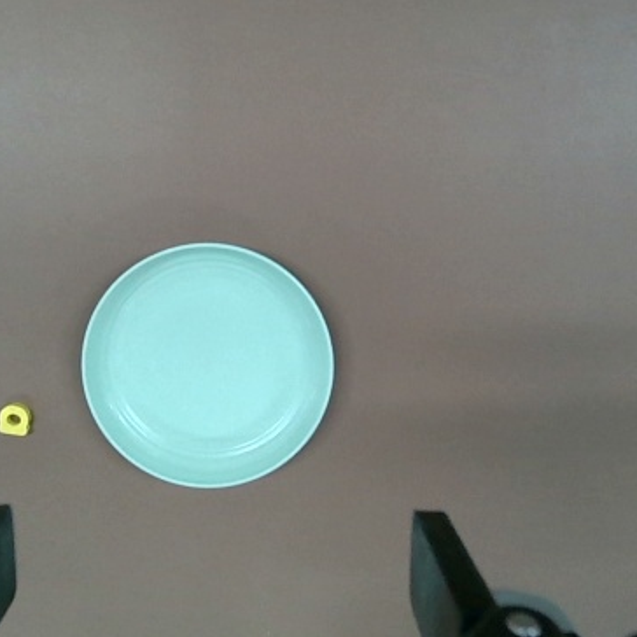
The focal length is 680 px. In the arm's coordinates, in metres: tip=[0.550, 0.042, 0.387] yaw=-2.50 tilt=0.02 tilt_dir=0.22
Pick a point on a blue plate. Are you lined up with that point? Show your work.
Blue plate: pixel (207, 363)
Where the gripper would land: (254, 302)
Gap right in the image ~ -0.039 m
Gap up in the image ~ -0.049 m
Image right, in the arm's axes = (cos(yaw), sin(yaw)) = (cos(-2.50), sin(-2.50)) = (-0.801, -0.598)
Image up, in the arm's axes = (-sin(yaw), cos(yaw)) = (0.598, -0.801)
Move = gap right * image right + gap up * image up = -0.039 * (-0.801, -0.598) + (-0.049) * (0.598, -0.801) = (0.002, 0.063) m
New position = tip + move = (0.550, 0.042) + (0.002, 0.063) = (0.552, 0.105) m
Length of the move = sqrt(0.002**2 + 0.063**2) = 0.063 m
Lined up (within 0.02 m)? 0.063 >= 0.02, so no
